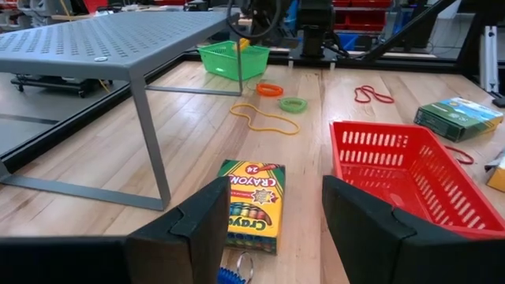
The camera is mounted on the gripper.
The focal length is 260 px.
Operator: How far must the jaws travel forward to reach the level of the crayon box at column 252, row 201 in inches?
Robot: 5 inches
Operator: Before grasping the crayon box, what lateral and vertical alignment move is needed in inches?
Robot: 0 inches left / 3 inches down
